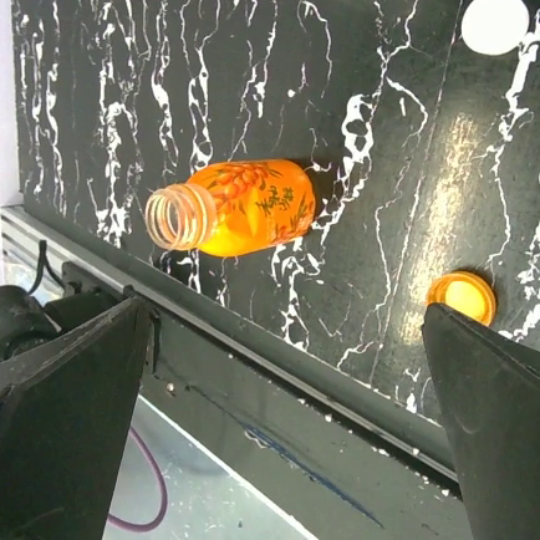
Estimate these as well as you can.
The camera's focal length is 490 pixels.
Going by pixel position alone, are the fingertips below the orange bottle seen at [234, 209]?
Yes.

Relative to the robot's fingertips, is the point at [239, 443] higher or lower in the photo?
Lower.

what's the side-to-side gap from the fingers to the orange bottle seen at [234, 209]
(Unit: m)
0.031 m to the left.

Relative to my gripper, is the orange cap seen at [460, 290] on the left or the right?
Right.

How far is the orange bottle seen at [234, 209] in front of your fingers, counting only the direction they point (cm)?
13.2 cm.

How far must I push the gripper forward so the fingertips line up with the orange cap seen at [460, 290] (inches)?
3.4 in.

